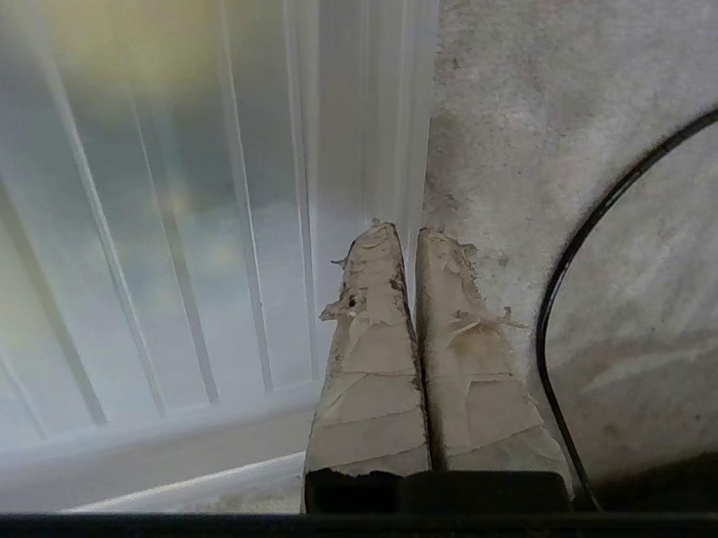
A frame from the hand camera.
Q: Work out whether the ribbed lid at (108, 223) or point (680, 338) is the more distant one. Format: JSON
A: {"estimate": "point (680, 338)"}
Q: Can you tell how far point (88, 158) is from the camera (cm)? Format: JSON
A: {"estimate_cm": 19.0}
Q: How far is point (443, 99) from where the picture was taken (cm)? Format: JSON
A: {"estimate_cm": 21.9}
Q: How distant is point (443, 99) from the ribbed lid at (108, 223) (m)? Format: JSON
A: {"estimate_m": 0.156}
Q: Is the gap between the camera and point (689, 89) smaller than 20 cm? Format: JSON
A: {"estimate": false}
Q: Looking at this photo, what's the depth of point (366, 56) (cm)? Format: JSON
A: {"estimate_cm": 19.6}
